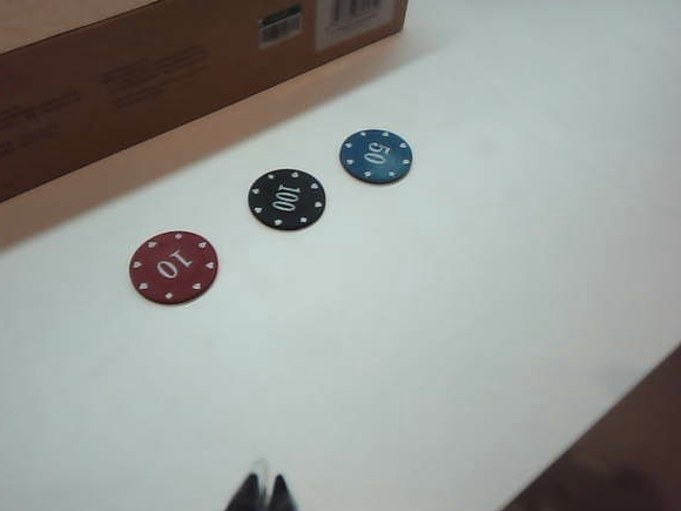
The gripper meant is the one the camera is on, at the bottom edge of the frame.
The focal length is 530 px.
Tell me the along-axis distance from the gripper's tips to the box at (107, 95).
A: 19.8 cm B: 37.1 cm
A: 19.8 cm

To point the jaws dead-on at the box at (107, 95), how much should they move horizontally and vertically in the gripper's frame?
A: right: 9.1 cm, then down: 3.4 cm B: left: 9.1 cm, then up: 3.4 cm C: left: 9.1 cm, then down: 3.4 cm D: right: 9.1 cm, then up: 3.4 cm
B: left: 9.1 cm, then up: 3.4 cm

